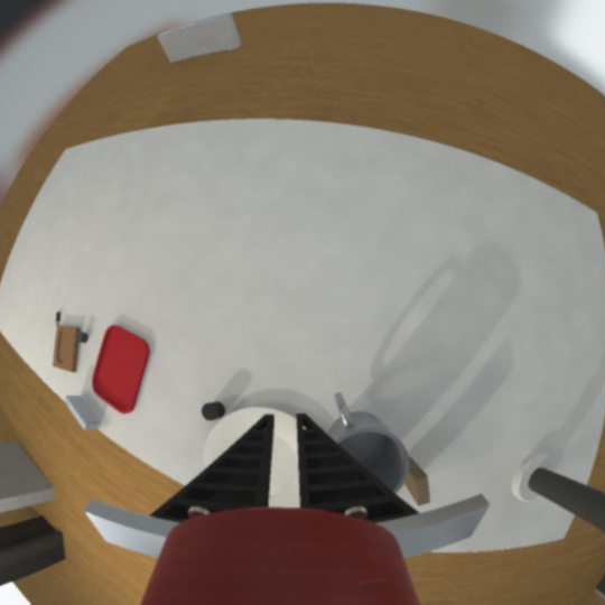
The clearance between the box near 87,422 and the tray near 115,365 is 4.9 centimeters.
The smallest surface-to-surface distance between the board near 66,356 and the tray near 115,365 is 7.4 centimeters.
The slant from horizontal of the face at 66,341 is 6 deg.
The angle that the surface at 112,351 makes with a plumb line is 90 deg.
